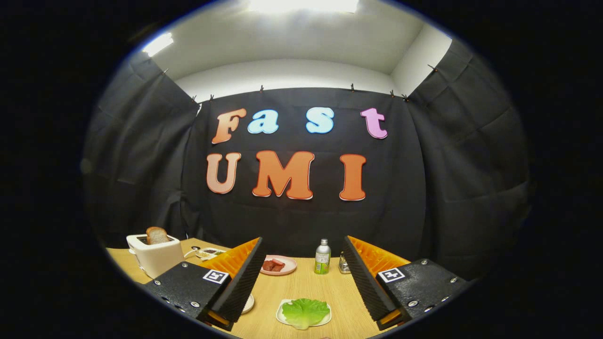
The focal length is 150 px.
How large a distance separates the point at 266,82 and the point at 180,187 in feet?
4.96

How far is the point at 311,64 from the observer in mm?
1511

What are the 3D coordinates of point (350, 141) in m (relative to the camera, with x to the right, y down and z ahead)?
(0.284, -0.249, 0.931)

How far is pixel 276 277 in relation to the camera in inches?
18.84

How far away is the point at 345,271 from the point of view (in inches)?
19.61

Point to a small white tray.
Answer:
[280, 316]

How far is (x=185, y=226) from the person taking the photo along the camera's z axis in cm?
88.8

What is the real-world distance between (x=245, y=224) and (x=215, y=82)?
6.652ft

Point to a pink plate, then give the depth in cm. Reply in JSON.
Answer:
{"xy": [289, 269], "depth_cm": 55.5}

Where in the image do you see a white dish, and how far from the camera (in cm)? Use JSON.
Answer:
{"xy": [209, 253], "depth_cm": 56.9}

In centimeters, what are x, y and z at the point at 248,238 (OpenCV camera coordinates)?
(-36.7, 46.4, 86.5)

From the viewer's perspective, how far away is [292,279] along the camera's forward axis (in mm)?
469

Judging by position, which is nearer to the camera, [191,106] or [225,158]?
[225,158]

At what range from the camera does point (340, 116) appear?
38.50 inches

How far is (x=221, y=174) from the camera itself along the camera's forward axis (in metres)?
0.98

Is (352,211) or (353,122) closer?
(352,211)

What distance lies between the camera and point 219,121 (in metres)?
1.11

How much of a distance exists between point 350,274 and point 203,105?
2.01m

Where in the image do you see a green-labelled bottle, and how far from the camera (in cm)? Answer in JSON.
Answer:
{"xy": [322, 256], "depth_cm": 51.4}

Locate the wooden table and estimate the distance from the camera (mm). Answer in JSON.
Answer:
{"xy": [306, 287], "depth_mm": 408}

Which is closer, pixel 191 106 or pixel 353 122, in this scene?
pixel 353 122

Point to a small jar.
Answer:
(343,265)

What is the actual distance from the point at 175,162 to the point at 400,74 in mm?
2772
